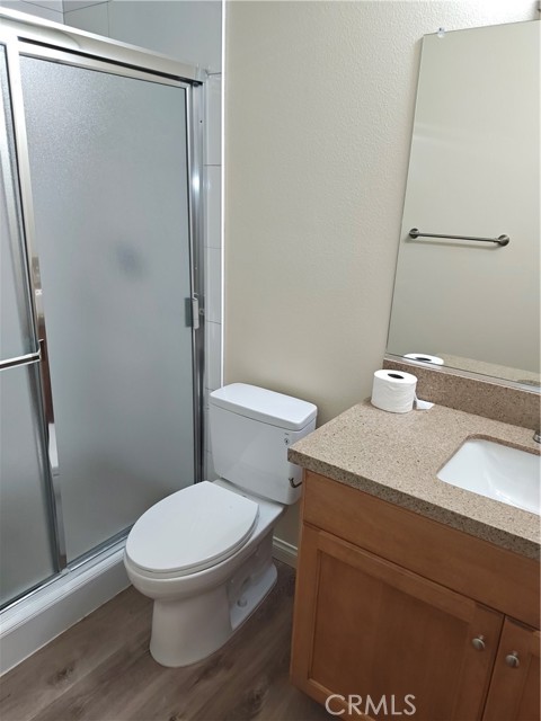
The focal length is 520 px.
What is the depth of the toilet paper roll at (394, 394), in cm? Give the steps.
Edge pixels: (371, 392), (415, 392)
Real size ≈ 13.7 cm
Apparent size = 415 − 371 = 44 px
Depth = focal length × real size / apparent size = 520 × 13.7 / 44 = 161.9 cm
